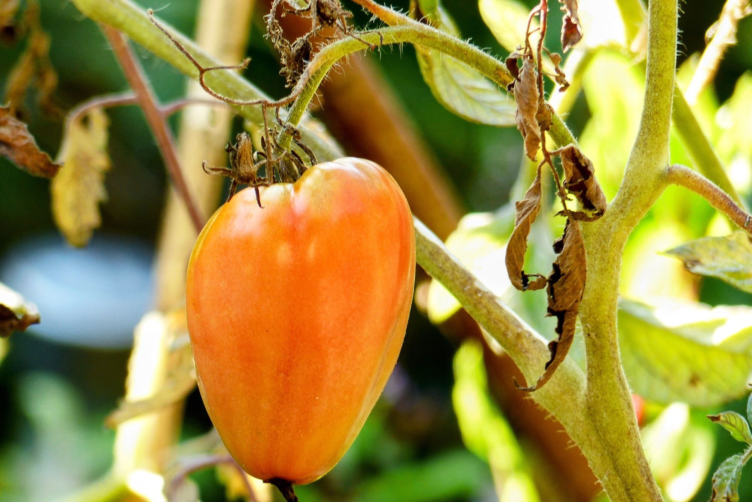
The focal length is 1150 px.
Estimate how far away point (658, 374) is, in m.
0.422
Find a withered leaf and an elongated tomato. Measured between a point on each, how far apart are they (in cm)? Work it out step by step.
Withered leaf: pixel (564, 295), depth ≈ 29.5 cm
Elongated tomato: pixel (300, 314), depth ≈ 28.9 cm
Gap across the image ≈ 6.8 cm
Depth gap = 29.5 - 28.9 = 0.6 cm
Total distance = √(gap across the image² + depth gap²) = √(6.8² + 0.6²) = 6.8 cm
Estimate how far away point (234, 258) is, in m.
0.293
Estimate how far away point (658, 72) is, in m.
0.310
